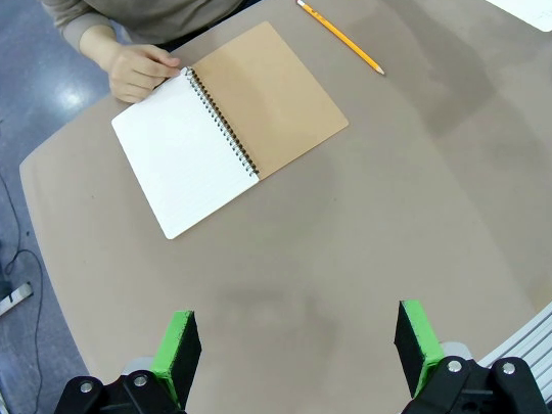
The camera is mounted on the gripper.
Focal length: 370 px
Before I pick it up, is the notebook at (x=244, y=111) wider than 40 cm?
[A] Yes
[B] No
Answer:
B
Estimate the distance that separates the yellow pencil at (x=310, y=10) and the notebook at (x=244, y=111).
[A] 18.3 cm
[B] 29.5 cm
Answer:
A
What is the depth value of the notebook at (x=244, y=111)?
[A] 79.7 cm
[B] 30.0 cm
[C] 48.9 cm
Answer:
C
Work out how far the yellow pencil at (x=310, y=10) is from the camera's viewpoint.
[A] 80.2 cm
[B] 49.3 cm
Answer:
B
